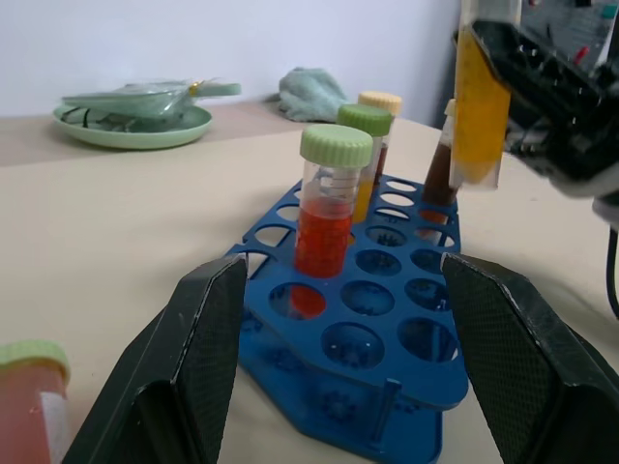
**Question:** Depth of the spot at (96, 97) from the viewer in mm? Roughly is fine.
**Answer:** Approximately 454mm.

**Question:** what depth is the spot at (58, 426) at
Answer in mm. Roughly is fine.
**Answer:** Approximately 143mm.

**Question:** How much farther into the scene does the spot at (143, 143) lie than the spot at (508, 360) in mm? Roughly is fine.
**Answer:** Approximately 379mm.

